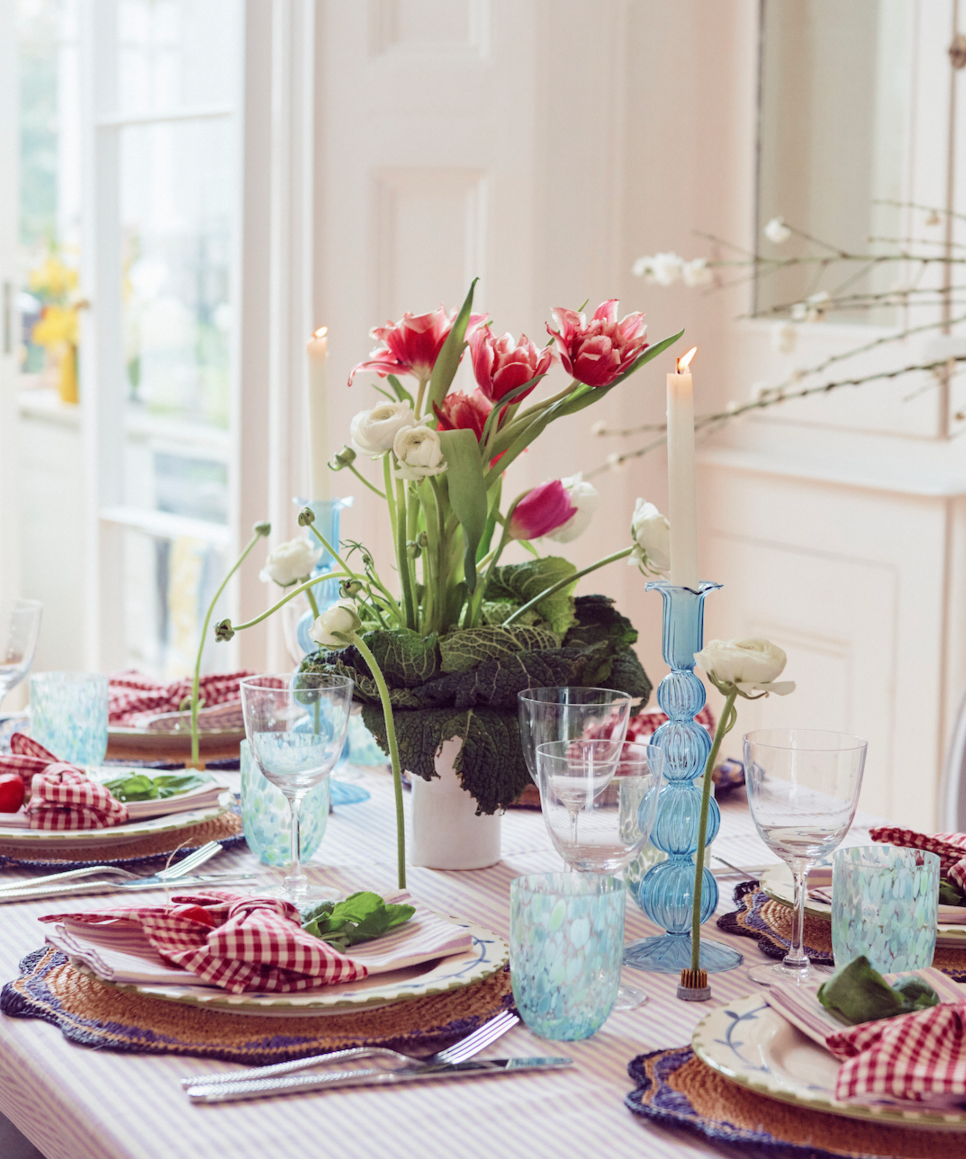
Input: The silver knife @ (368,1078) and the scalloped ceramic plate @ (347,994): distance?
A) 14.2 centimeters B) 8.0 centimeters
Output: B)
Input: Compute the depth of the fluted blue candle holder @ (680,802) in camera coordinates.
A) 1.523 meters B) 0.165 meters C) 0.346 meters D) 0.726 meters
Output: A)
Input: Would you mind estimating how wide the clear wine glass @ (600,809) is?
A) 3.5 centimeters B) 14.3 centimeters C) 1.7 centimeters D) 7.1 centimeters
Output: D)
